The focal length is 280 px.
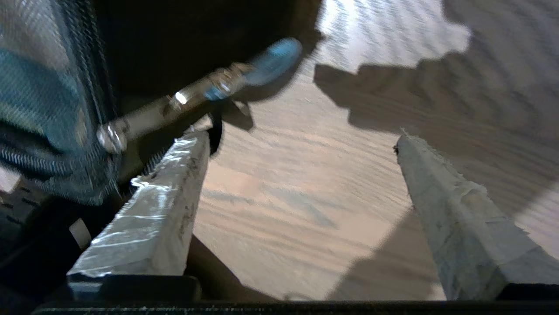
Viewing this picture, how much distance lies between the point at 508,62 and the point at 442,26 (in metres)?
0.05

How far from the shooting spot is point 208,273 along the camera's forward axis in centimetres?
50.8

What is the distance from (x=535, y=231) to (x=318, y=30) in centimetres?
27.6

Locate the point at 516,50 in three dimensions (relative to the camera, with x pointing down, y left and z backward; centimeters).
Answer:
(-7.5, -16.5, -19.5)

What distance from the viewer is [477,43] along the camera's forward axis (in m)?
0.20

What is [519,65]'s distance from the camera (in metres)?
0.20

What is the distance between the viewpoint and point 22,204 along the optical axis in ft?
1.23

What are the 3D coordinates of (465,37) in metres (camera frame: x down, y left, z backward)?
(-0.087, -0.133, -0.201)

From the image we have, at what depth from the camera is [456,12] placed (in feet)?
0.64

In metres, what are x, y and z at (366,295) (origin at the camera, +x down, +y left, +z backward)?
(0.194, -0.121, -0.396)

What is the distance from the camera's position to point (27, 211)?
1.214 feet

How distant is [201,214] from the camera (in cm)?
40.7

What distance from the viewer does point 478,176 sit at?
0.828ft

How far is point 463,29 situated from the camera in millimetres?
199
